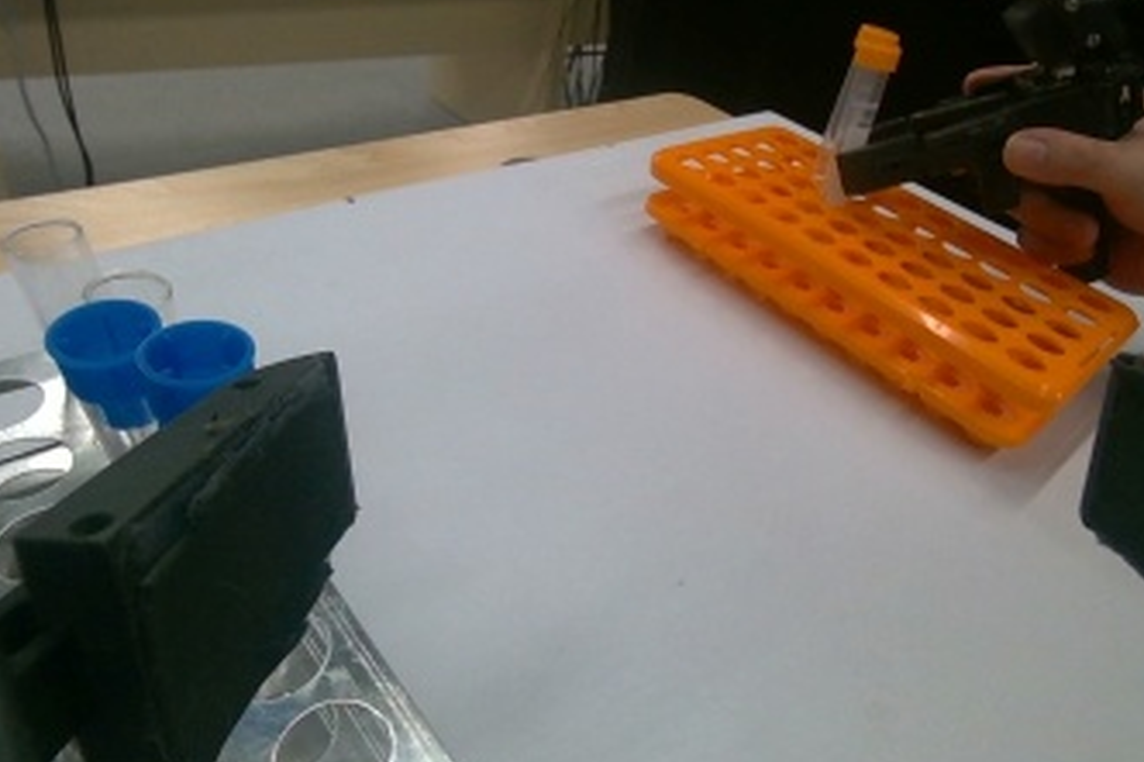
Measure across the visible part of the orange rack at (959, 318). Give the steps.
Real size ≈ 23.9 cm
Opposite edges: (653, 160), (1081, 389)
Size in the image = √((1081 − 653)² + (389 − 160)²) = 485 px
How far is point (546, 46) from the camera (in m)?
1.835
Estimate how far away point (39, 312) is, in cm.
16.6
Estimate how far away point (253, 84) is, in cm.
215.1
